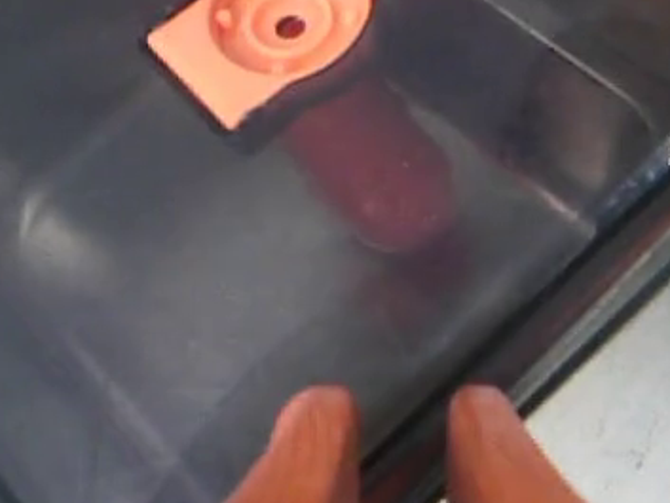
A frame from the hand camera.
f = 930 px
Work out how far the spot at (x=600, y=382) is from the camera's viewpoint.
Close to 19.9cm.
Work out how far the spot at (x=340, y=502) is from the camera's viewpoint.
Close to 9.6cm.
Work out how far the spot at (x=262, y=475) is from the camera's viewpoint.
Close to 9.5cm.
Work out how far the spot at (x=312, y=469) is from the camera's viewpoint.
Close to 9.5cm.
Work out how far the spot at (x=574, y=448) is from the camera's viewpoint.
Close to 19.6cm.
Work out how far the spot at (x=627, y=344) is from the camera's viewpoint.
Close to 20.0cm.
